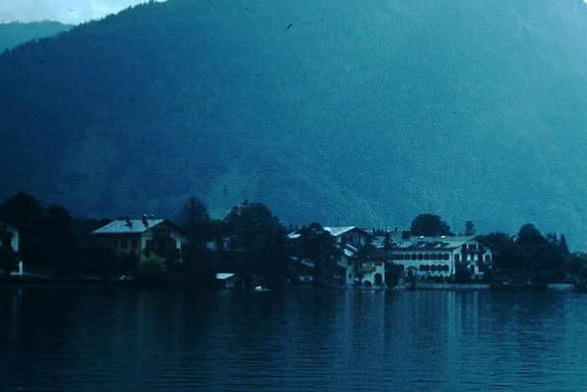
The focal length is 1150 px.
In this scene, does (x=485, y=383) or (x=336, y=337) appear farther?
(x=336, y=337)

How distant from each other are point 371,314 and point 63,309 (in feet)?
68.5

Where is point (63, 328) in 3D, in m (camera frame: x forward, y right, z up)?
(56.41, -11.19, -6.45)

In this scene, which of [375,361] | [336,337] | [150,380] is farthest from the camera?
[336,337]

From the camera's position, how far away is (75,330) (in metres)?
55.0

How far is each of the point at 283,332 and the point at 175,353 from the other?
14.3m

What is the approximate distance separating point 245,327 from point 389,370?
23.2m

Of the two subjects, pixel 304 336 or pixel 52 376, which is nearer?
pixel 52 376

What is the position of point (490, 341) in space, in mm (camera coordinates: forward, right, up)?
(52375, 8944, -6616)

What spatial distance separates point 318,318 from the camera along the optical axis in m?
71.9

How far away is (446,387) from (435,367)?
19.9 ft

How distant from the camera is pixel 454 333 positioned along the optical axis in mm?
58260

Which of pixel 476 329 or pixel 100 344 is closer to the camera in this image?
pixel 100 344

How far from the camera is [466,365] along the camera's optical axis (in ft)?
131

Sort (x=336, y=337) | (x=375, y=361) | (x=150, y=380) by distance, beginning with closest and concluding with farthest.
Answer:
(x=150, y=380), (x=375, y=361), (x=336, y=337)

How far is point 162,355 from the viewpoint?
41720mm

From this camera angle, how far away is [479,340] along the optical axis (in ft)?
174

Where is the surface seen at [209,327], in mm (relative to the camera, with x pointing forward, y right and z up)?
(59458, -4317, -6758)

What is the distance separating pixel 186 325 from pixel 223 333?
6.68m

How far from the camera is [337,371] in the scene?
36906 millimetres

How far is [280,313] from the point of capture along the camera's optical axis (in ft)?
257

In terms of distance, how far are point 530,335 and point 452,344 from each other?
8611 mm

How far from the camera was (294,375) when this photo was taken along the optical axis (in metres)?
35.5
